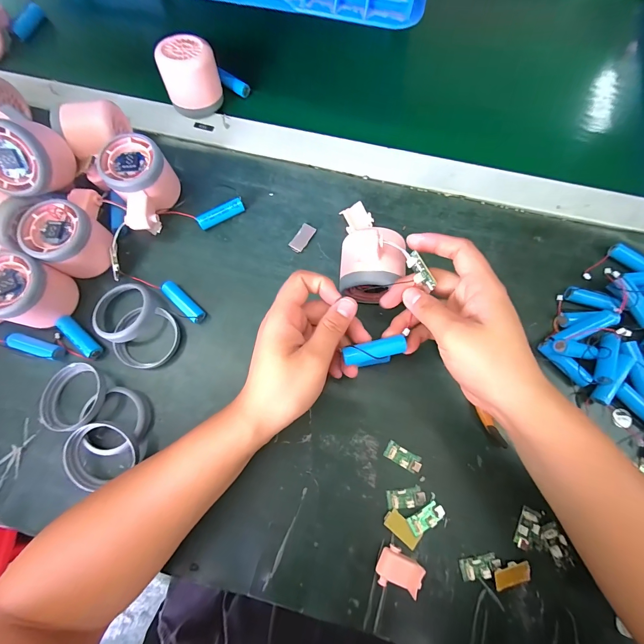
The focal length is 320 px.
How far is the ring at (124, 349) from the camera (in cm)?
30.4
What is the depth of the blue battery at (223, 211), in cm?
33.3
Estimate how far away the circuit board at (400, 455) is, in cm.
28.0
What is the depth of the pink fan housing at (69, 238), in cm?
30.1
